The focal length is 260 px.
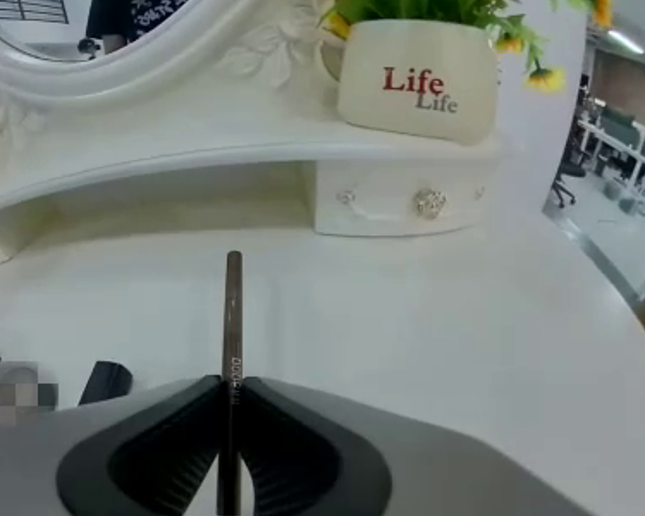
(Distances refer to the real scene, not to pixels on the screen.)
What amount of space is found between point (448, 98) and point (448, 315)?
141 millimetres

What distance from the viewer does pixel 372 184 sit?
0.21 metres

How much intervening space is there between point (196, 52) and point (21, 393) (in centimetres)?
31.4

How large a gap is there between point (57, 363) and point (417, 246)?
29.9cm

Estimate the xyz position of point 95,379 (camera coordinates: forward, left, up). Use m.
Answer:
(0.097, 0.116, -0.069)

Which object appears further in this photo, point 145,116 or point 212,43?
point 145,116

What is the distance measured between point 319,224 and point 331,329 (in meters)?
0.10

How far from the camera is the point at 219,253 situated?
0.21m

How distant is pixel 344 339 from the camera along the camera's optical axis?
0.16 meters

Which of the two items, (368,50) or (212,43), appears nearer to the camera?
(368,50)

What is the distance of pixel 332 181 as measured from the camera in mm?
204

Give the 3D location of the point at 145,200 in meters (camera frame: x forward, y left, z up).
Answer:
(0.276, 0.223, 0.077)

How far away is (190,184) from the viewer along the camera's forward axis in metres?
0.28

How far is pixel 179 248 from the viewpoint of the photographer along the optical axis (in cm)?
21.5

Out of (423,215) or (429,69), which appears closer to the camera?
(429,69)

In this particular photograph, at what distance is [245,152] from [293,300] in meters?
0.11

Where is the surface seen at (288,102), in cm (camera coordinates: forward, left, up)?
(24.9, 2.8, 16.3)

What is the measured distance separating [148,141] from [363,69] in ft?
0.67

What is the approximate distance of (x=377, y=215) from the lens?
22.3 centimetres

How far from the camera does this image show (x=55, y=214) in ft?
0.79

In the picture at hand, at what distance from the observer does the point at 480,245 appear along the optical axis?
0.794 ft
